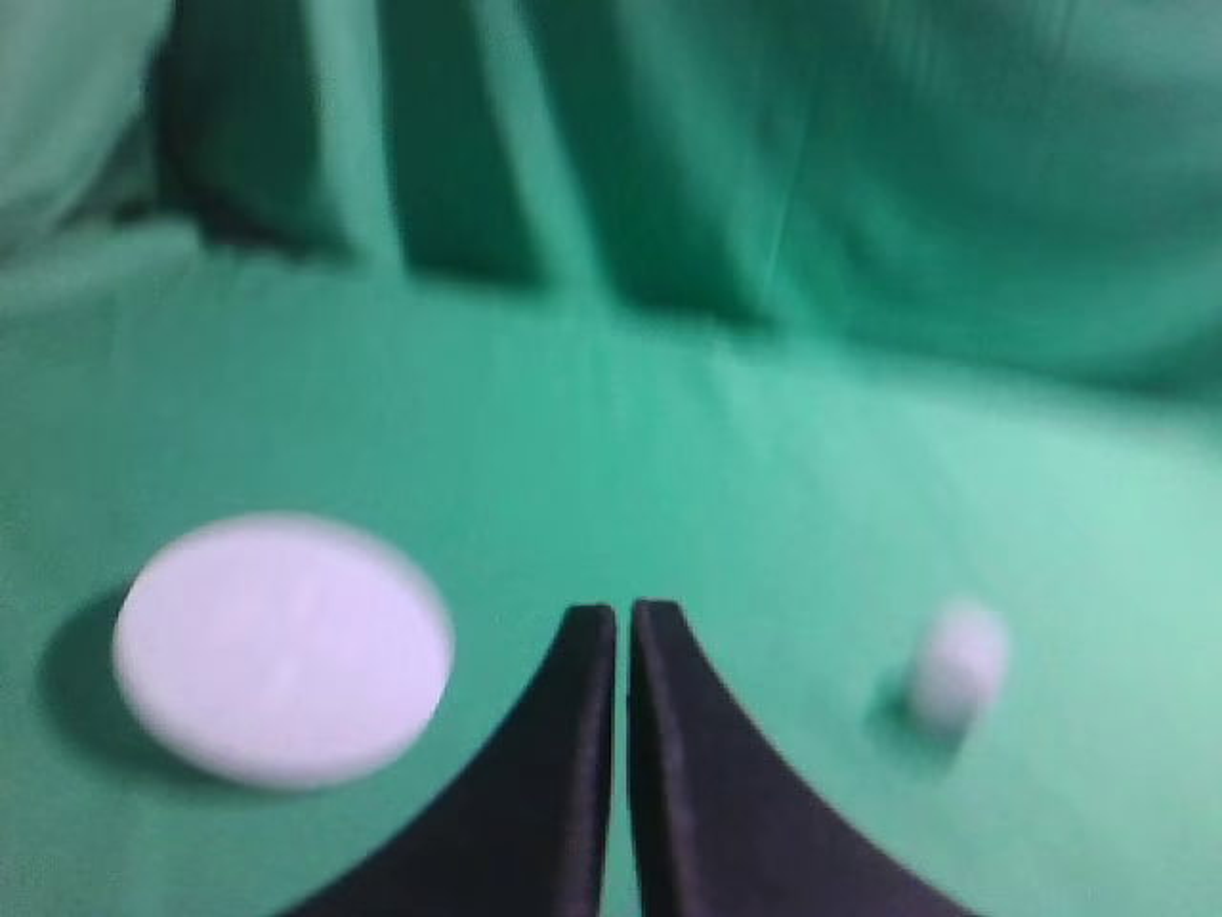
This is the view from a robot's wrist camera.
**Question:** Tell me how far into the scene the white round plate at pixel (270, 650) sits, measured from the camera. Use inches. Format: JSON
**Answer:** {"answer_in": 12.9}

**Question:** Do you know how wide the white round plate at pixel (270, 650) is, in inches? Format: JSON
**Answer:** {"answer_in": 4.5}

